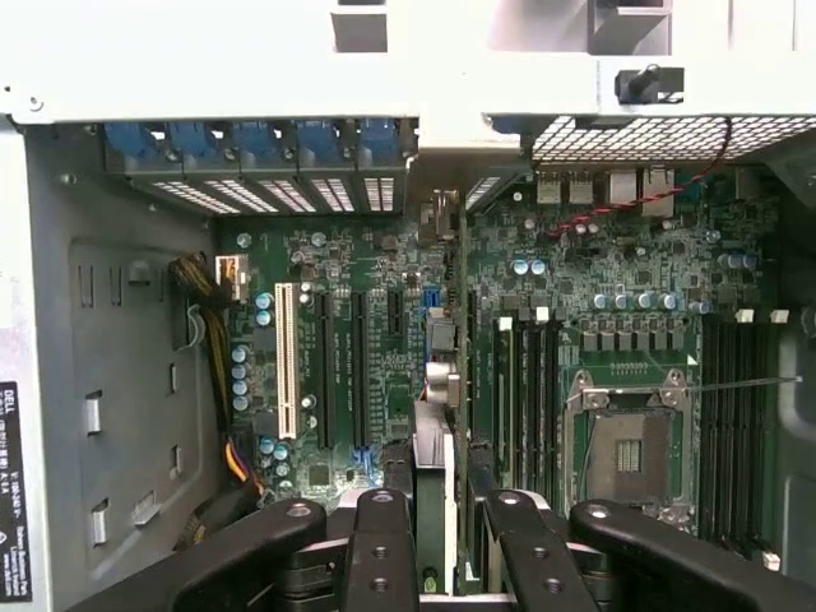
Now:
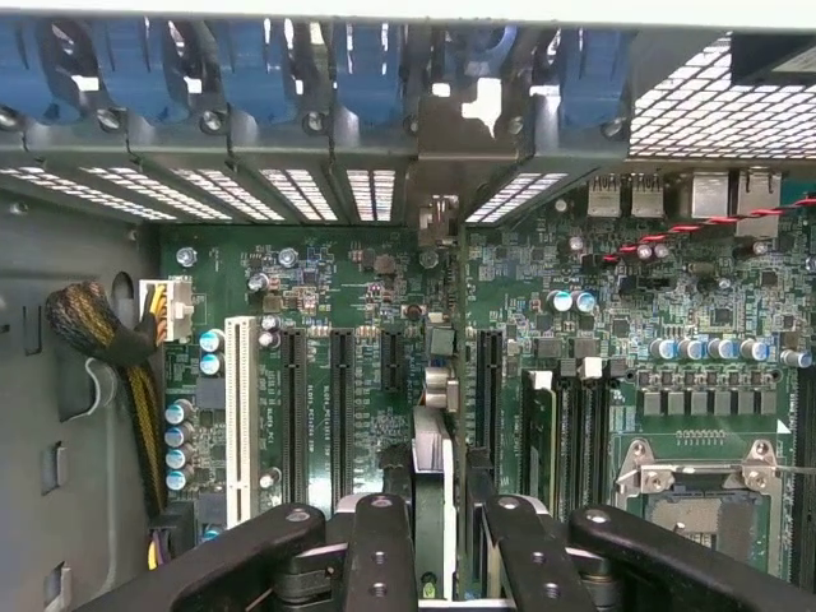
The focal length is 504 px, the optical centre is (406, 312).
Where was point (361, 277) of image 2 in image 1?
[372, 252]
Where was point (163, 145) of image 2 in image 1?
[260, 168]
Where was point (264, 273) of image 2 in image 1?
[301, 251]
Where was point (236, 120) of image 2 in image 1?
[302, 153]
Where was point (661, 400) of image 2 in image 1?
[597, 340]
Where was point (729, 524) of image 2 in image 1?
[651, 433]
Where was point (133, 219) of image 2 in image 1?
[209, 214]
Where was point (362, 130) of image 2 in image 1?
[374, 157]
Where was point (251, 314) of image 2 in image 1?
[292, 281]
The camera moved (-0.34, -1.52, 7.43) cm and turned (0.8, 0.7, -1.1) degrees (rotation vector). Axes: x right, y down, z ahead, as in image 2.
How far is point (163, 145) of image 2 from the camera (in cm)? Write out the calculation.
Same point in image 1: (260, 168)
Lens distortion: small
With the camera's turn undone = (260, 168) rotated by (-0.8, -0.7, 1.1) degrees = (257, 172)
Parallax in x = 257 - 163 = 94 px
Pixels from centre = 257 - 406 = -149 px
Depth = (focal length · move right - pixels from centre · move ahead) / parallax = (504 · (-0.34) - (-149) · 7.43) / 94 = (-171.36 - (-1107.07)) / 94 = 935.71 / 94 = 10.0 cm
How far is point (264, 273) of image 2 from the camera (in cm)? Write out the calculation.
Same point in image 1: (301, 251)
Lens distortion: small
With the camera's turn undone = (301, 251) rotated by (-0.8, -0.7, 1.1) degrees = (296, 256)
Parallax in x = 296 - 264 = 32 px
Pixels from centre = 296 - 406 = -110 px
Depth = (focal length · move right - pixels from centre · move ahead) / parallax = (504 · (-0.34) - (-110) · 7.43) / 32 = (-171.36 - (-817.3)) / 32 = 645.94 / 32 = 20.2 cm
